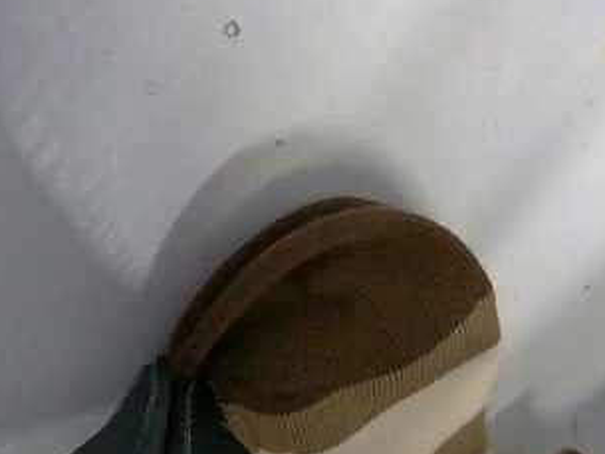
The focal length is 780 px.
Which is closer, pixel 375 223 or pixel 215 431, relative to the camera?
pixel 215 431

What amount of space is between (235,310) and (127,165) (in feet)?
0.107

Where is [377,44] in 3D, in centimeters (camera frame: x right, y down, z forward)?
(1.3, -3.3, 14.9)

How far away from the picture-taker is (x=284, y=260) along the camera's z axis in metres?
0.144

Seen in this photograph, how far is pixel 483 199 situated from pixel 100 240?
0.088m

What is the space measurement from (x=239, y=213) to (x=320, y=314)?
0.027 m

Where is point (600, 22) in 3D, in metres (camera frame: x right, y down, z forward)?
(0.063, -0.043, 0.178)

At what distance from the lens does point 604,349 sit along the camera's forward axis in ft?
0.740

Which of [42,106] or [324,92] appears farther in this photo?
[324,92]

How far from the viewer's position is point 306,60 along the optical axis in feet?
0.465

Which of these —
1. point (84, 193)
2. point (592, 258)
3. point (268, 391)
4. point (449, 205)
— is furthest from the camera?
point (592, 258)

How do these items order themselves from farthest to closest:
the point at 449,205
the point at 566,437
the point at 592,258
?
the point at 566,437 → the point at 592,258 → the point at 449,205

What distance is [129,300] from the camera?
0.455 ft

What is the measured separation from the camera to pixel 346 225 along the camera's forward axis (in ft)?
0.488

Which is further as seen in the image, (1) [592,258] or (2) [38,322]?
(1) [592,258]

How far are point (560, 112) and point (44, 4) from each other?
0.116 meters

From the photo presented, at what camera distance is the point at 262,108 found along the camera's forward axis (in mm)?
140

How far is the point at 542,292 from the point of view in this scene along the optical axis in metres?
0.201

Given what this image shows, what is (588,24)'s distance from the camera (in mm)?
176

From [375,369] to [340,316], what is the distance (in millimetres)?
13

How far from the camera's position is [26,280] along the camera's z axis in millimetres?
127

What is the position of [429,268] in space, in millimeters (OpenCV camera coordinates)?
(25, 9, 162)

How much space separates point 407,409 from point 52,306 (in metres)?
0.078
